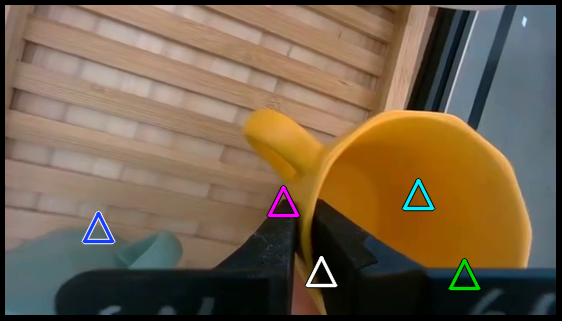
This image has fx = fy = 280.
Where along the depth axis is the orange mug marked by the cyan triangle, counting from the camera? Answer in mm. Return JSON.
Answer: {"value_mm": 136}
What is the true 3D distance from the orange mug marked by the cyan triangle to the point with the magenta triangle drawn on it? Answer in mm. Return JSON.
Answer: {"value_mm": 73}
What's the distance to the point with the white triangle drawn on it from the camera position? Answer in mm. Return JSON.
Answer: {"value_mm": 89}
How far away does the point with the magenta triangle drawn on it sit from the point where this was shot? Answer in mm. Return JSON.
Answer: {"value_mm": 106}
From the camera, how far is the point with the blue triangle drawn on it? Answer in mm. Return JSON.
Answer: {"value_mm": 160}
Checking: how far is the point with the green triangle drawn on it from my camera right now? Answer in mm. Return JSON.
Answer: {"value_mm": 35}
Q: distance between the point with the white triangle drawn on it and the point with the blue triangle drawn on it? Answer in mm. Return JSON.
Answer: {"value_mm": 137}
